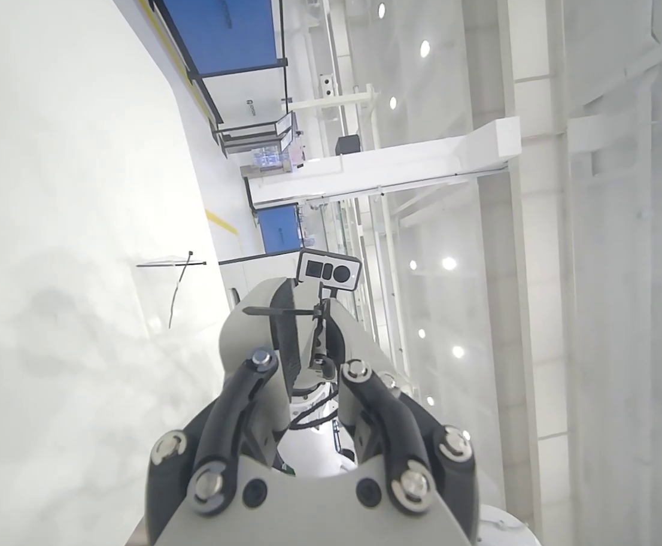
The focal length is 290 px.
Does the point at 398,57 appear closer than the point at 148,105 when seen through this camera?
No

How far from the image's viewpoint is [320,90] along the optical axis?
12.861 feet

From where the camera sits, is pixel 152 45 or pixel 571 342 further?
pixel 571 342

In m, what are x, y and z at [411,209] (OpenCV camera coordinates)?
(1.105, -0.860, 4.012)

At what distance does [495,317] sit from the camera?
3.034 meters

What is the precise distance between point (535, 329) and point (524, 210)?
1.091 m

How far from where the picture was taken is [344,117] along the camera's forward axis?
13.487 feet

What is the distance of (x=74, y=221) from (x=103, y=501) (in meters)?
0.225

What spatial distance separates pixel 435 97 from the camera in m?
3.183

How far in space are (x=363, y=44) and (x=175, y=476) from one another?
16.483 feet

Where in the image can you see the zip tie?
[276, 313]

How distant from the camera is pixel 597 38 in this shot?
224.9cm

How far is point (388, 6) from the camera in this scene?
364.3cm

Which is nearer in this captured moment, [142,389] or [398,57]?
[142,389]

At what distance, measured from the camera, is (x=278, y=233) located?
3876 mm

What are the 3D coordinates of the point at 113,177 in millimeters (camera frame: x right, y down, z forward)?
(-240, -106, 294)

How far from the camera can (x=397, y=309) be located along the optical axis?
14.669 feet

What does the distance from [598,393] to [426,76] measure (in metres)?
3.563
